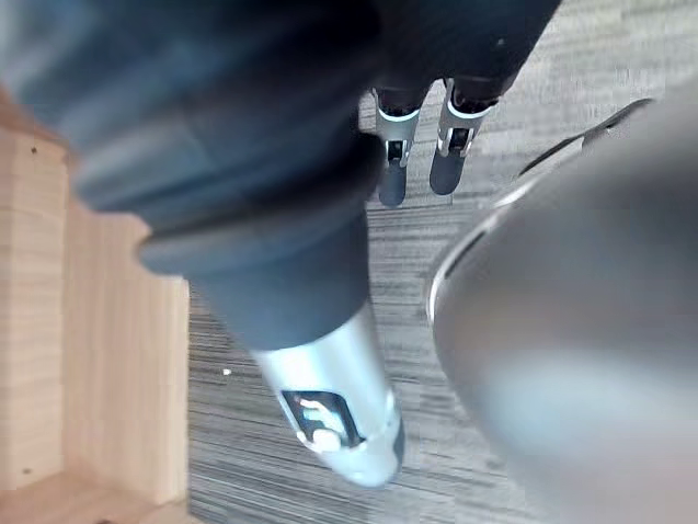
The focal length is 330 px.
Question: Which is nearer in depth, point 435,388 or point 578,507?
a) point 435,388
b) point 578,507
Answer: b

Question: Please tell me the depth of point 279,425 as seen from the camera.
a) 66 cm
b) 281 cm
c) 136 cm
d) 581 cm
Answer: a

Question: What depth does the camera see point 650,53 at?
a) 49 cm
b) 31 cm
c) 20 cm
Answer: a

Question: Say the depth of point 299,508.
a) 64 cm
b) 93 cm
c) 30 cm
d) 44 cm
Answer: a

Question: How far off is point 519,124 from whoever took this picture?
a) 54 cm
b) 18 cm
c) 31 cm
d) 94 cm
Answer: a

